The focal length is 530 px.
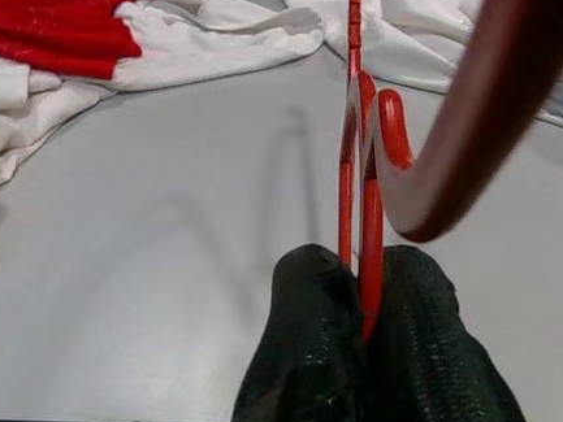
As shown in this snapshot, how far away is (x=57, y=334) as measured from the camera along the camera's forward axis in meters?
0.206

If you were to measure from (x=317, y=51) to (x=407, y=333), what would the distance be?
389 millimetres

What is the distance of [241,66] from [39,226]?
202mm

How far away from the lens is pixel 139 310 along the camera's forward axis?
0.699 ft

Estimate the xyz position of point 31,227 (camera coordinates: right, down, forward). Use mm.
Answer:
(-120, 8, 258)

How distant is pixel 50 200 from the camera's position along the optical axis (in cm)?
27.6

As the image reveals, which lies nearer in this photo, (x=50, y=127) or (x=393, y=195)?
(x=393, y=195)

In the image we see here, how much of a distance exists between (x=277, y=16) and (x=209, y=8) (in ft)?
0.203

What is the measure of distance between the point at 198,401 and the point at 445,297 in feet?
0.422

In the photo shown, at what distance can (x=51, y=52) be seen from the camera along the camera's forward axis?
37.3 centimetres

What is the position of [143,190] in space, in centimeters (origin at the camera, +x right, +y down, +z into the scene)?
(-7.2, -1.0, 27.9)

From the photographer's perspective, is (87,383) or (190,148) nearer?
(87,383)

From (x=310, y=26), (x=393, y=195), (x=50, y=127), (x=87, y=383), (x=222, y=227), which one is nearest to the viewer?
(x=393, y=195)

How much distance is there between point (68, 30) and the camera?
0.392 metres

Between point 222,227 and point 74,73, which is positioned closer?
point 222,227

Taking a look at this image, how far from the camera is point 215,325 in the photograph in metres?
0.204

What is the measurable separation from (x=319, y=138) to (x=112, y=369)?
178 mm

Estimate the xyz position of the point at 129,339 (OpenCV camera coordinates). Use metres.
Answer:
(-0.058, 0.049, 0.202)

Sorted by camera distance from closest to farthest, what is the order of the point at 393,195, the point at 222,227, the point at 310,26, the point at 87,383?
the point at 393,195, the point at 87,383, the point at 222,227, the point at 310,26

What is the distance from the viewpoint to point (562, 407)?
166 mm

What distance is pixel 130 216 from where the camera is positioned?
0.860 feet

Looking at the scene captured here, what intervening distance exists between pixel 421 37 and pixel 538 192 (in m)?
0.172

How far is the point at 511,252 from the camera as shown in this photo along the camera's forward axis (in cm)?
22.4
